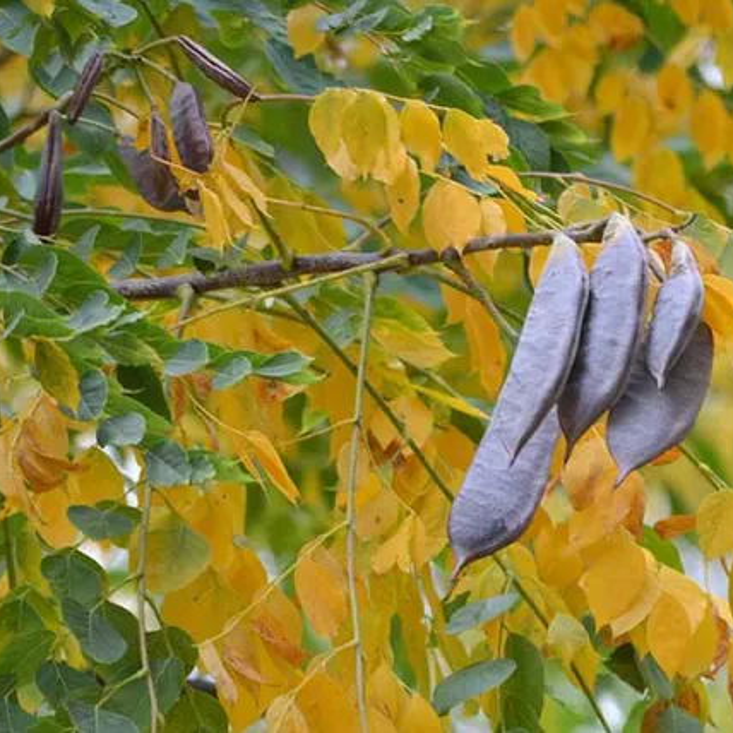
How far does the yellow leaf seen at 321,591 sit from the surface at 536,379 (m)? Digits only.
0.27
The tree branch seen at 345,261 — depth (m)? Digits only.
1.74
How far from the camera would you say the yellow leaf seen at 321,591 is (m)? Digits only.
1.58
